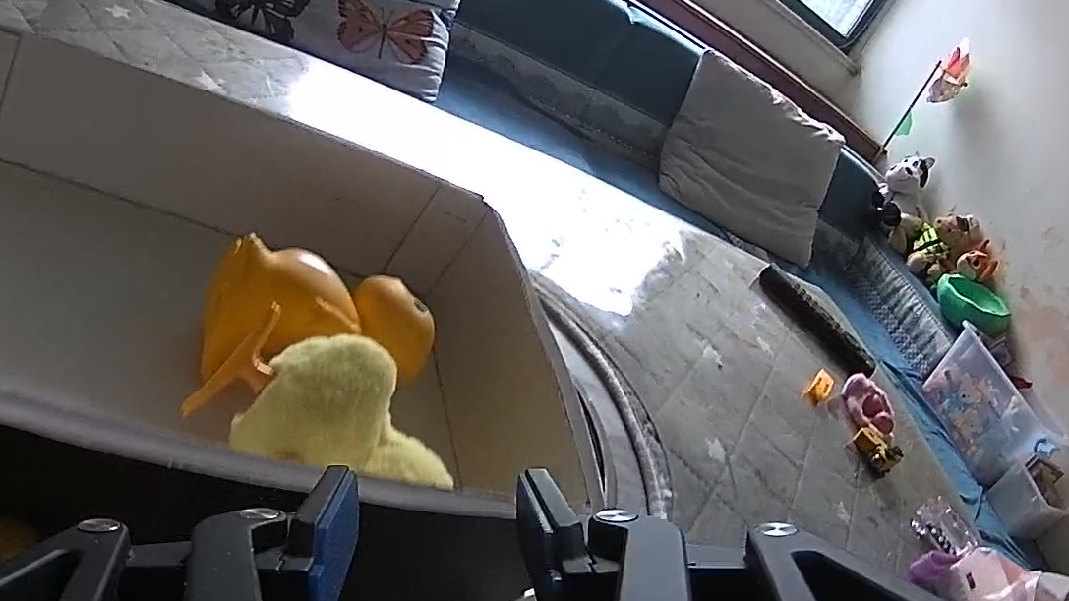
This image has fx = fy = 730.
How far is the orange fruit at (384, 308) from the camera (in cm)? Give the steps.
True size ≈ 4.2 cm
Endpoints: (361, 280), (427, 360)
Apparent size = √((427 − 361)² + (360 − 280)²) = 104 px
Depth = focal length × true size ÷ apparent size = 730 × 4.2 ÷ 104 = 29.5 cm
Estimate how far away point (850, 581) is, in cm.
7.8
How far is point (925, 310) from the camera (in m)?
1.901
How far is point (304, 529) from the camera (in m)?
0.108
